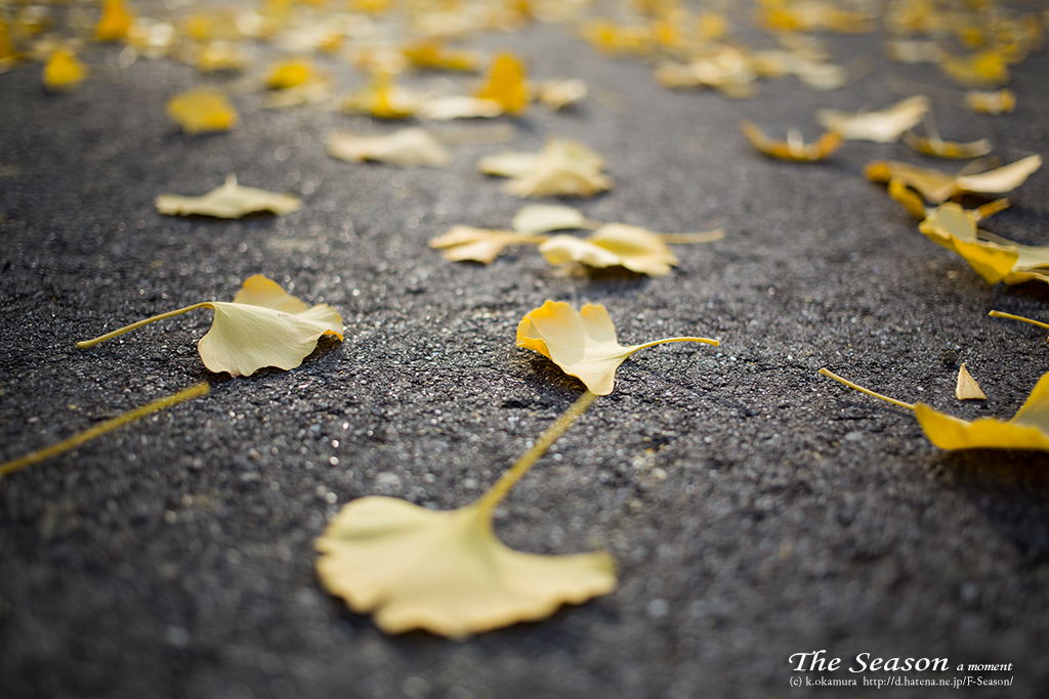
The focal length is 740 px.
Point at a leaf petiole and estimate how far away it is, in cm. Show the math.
Pixel: (140, 323)
Opposite edges: (77, 346), (210, 302)
Size in pixels = sqrt((210 - 77)**2 + (346 - 302)**2) = 140 px
Actual size ~ 4.0 cm
Distance from the camera = focal length * actual size / size in pixels = 740 * 4.0 / 140 = 21.1 cm
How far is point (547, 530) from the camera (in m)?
0.163
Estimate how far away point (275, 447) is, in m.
0.182
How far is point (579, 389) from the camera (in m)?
0.210
